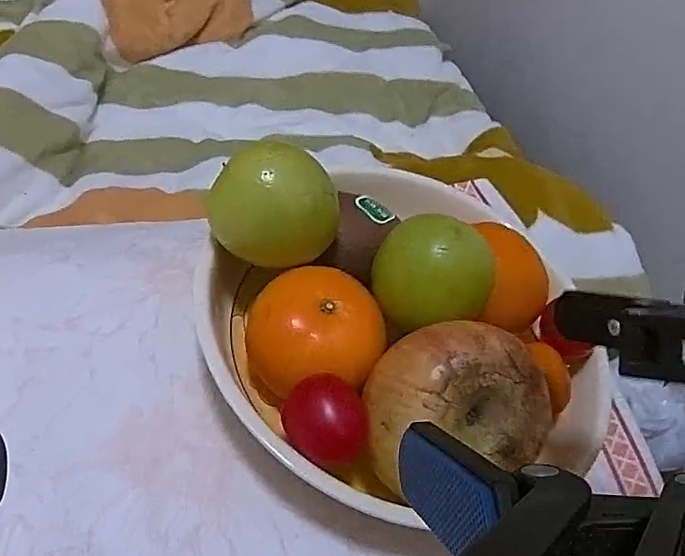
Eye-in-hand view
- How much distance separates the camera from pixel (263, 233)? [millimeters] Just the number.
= 280
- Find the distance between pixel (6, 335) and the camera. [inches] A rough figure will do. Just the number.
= 11
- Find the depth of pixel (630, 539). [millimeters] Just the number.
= 95
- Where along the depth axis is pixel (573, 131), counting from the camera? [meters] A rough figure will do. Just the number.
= 0.95
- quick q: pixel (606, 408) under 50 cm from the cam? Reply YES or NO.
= YES
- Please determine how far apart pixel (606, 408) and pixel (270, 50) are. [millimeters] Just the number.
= 671
